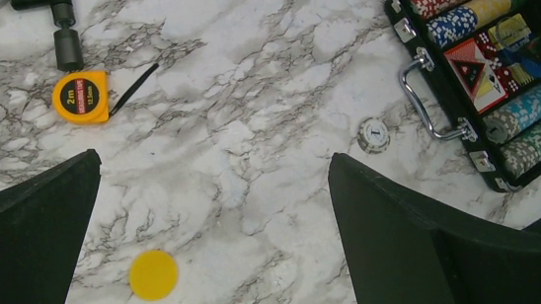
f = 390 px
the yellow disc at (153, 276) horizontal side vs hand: left
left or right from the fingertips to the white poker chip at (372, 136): right
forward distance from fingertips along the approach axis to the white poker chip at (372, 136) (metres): 0.207
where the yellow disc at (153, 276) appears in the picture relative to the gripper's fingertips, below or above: below
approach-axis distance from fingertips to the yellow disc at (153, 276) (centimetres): 4.7
